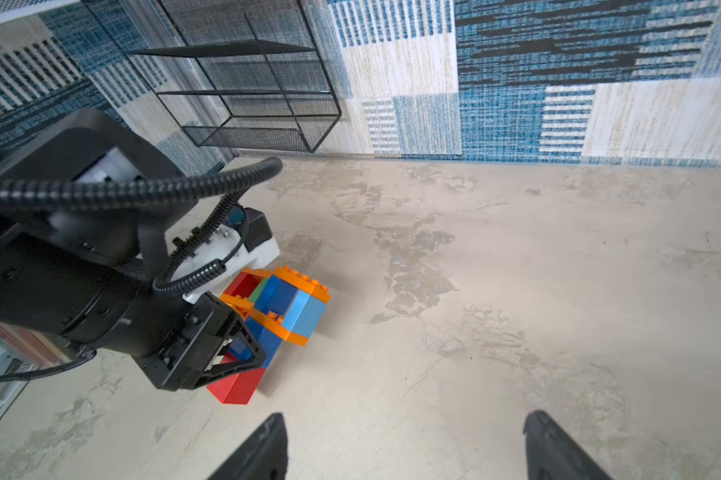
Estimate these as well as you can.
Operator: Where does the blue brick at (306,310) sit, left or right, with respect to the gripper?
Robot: left
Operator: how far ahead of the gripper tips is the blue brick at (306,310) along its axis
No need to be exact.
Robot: 22 centimeters
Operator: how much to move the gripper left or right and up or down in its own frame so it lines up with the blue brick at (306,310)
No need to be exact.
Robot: left 11 centimeters and down 11 centimeters
